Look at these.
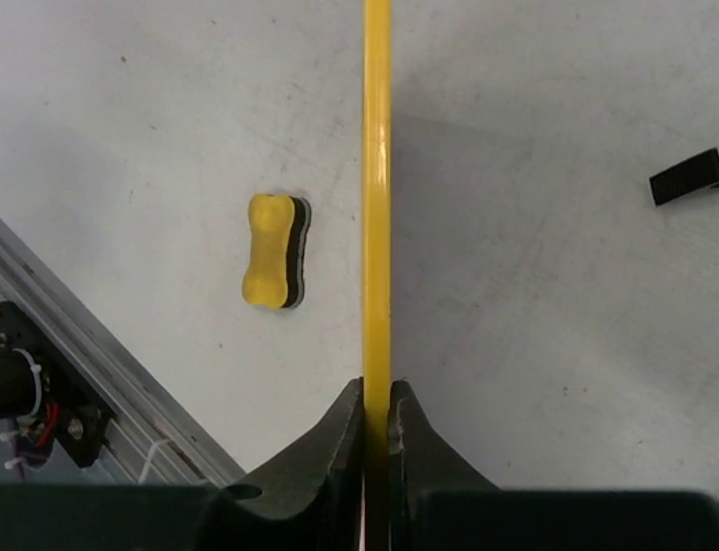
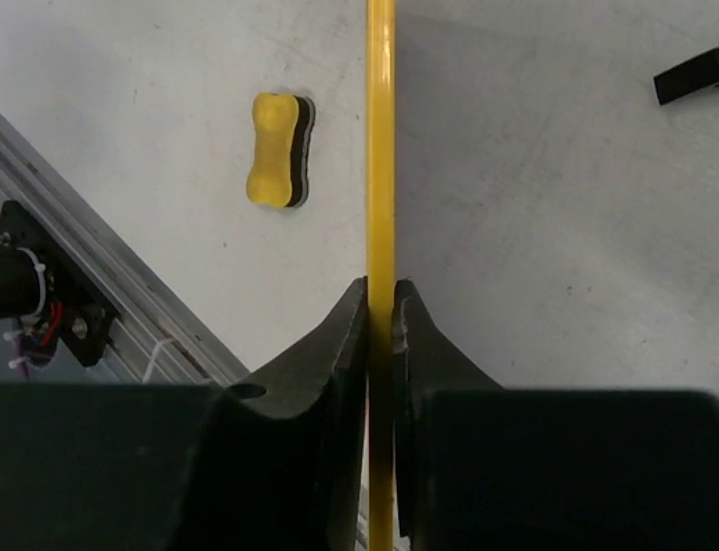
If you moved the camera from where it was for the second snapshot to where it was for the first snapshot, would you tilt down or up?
up
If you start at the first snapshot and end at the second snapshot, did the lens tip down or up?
down
